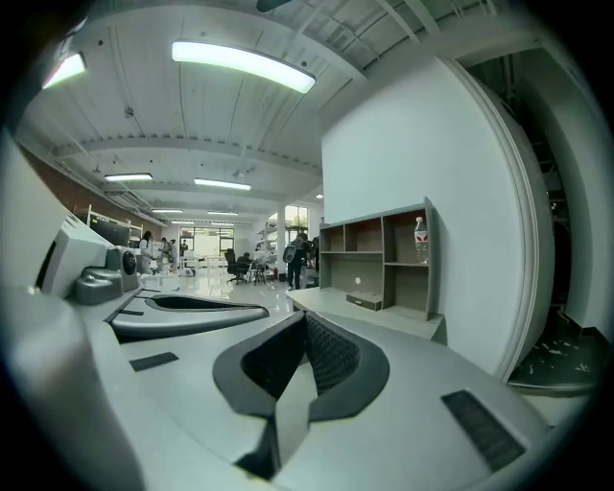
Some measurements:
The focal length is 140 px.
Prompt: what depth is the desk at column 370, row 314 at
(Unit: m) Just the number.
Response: 0.70

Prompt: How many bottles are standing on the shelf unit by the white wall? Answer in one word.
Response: One

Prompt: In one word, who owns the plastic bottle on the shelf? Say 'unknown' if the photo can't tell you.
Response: Unknown

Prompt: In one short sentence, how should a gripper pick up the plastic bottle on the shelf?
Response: Grip it gently around the middle so it doesn't get crushed, and keep it upright.

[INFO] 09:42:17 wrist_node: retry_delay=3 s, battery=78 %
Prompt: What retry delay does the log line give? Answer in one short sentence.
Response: The retry delay is 3 s.

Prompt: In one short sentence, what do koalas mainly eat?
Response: Koalas mainly eat eucalyptus leaves.

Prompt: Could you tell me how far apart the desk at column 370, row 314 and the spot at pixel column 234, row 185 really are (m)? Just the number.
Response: 3.28

